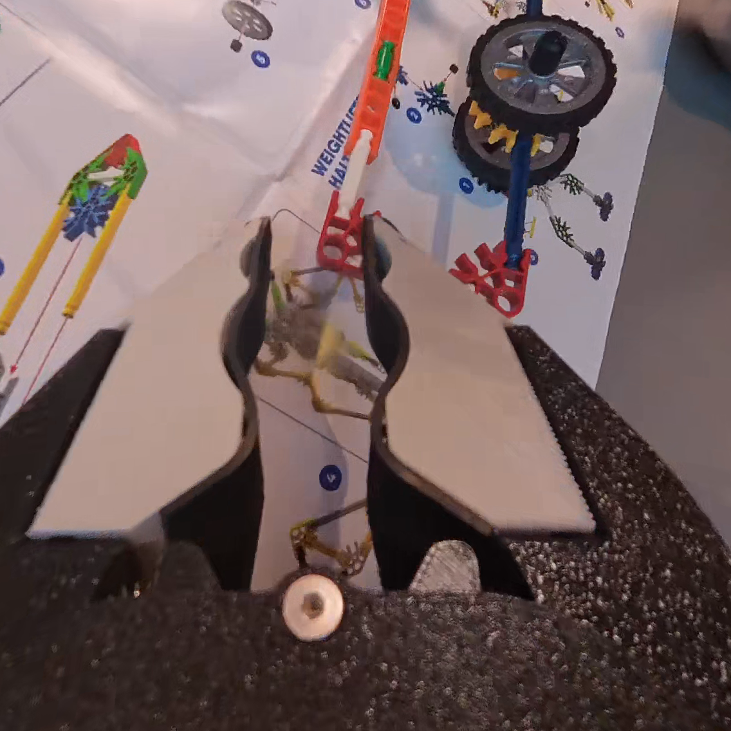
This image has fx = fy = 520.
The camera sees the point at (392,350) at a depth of 4.3 inches.
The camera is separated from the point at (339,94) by 6.8 inches.
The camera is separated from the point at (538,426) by 3.2 inches.
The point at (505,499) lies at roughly 2.8 inches from the camera.
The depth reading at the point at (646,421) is 8.8 inches.
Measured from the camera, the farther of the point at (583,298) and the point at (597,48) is the point at (583,298).
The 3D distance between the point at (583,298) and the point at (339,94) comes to 5.0 inches.
